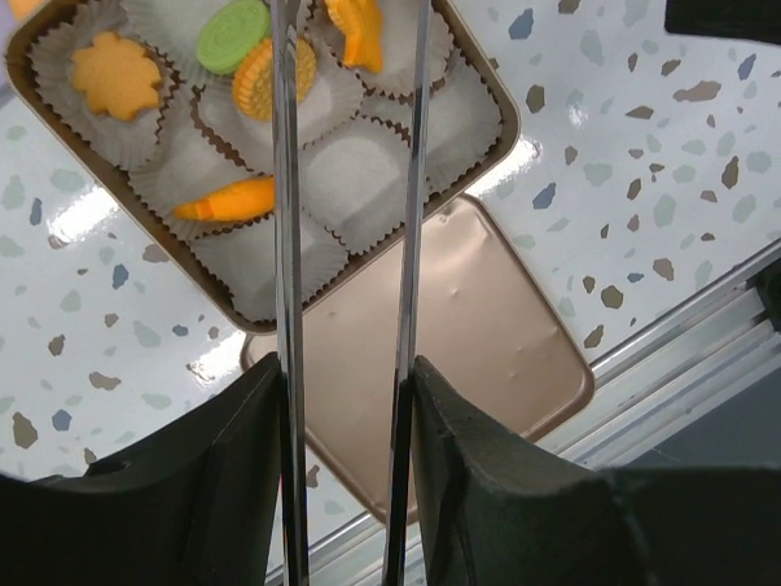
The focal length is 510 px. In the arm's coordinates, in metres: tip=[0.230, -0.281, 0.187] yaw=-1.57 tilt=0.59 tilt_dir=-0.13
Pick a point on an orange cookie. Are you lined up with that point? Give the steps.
Orange cookie: at (117, 79)
Spot straight below the gripper: (335, 256)
Offset right in the image ≈ -0.113 m
Offset up in the image ≈ 0.096 m
Image right, in the arm's axes = (cos(yaw), sin(yaw)) = (cos(-1.57), sin(-1.57)) = (0.001, -1.000)
Image up, in the arm's axes = (-sin(yaw), cos(yaw)) = (1.000, 0.001)
Move = offset right × image right + offset up × image up = -0.113 × (0.001, -1.000) + 0.096 × (1.000, 0.001) = (0.096, 0.113) m
New position = tip + move = (0.230, -0.281) + (0.096, 0.113) = (0.326, -0.168) m
Distance to move = √(0.096² + 0.113²) = 0.148 m
Lined up (within 0.02 m)? 0.148 ≥ 0.02, so no
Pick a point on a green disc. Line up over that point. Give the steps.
Green disc: at (235, 29)
Spot straight below the gripper: (335, 256)
Offset right in the image ≈ -0.049 m
Offset up in the image ≈ 0.119 m
Image right, in the arm's axes = (cos(yaw), sin(yaw)) = (cos(-1.57), sin(-1.57)) = (0.001, -1.000)
Image up, in the arm's axes = (-sin(yaw), cos(yaw)) = (1.000, 0.001)
Move = offset right × image right + offset up × image up = -0.049 × (0.001, -1.000) + 0.119 × (1.000, 0.001) = (0.119, 0.049) m
New position = tip + move = (0.230, -0.281) + (0.119, 0.049) = (0.349, -0.232) m
Distance to move = √(0.119² + 0.049²) = 0.129 m
Lined up before moving (within 0.02 m)? 0.129 ≥ 0.02, so no
